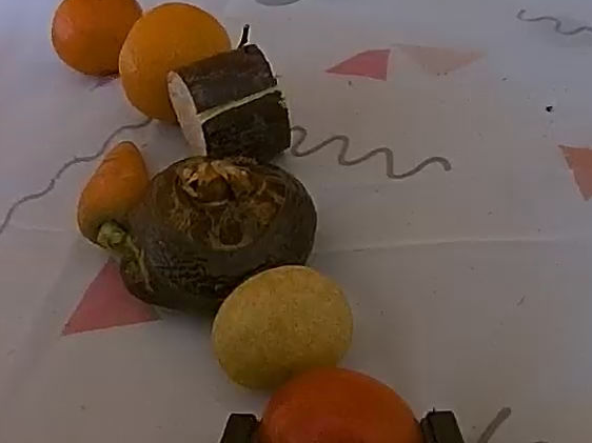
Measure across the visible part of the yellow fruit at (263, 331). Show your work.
Real span: about 2.9 cm
Edge pixels: (214, 350), (346, 300)
Apparent span = sqrt((346 - 214)^2 + (350 - 300)^2) = 141 px
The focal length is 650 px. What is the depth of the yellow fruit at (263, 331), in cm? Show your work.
Depth = focal length * real span / apparent span = 650 * 2.9 / 141 = 13.4 cm
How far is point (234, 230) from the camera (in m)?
0.142
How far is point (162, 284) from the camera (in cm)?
14.5
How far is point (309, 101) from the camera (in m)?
0.212
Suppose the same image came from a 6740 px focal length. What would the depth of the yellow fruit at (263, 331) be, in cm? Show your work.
Depth = focal length * real span / apparent span = 6740 * 2.9 / 141 = 138.6 cm
